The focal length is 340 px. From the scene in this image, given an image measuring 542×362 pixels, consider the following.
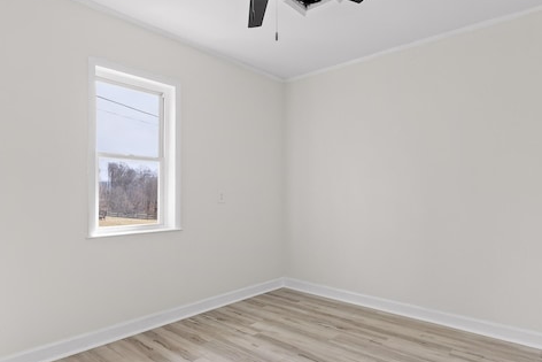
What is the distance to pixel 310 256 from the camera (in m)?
4.31

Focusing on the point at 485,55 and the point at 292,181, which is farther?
the point at 292,181

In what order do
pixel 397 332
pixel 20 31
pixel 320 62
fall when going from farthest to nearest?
pixel 320 62 → pixel 397 332 → pixel 20 31

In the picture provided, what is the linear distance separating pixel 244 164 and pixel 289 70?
1.33 meters

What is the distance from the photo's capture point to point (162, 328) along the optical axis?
3.15 metres

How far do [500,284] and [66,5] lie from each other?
13.9ft

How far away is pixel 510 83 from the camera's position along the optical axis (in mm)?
2917

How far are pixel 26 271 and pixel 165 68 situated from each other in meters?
2.10

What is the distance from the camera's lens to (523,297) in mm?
2811

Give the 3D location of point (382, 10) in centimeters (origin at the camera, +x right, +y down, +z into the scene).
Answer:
(94, -142, 290)

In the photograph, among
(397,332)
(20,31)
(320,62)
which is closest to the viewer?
(20,31)

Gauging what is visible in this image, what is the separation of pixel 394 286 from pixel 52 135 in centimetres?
344

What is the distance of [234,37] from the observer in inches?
135

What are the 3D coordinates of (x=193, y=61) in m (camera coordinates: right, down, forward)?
(-0.81, -1.24, 3.60)

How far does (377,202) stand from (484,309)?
54.1 inches

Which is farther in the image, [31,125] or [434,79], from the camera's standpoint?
[434,79]

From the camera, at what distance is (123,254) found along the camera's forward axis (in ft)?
9.85

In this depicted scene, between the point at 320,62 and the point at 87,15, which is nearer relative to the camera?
the point at 87,15

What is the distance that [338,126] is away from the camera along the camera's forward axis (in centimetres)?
409

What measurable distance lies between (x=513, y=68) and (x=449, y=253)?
1702mm

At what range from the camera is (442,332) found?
3.04 m

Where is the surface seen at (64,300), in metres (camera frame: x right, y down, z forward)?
(-1.60, 0.93, 2.63)

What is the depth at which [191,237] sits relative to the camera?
3531 millimetres
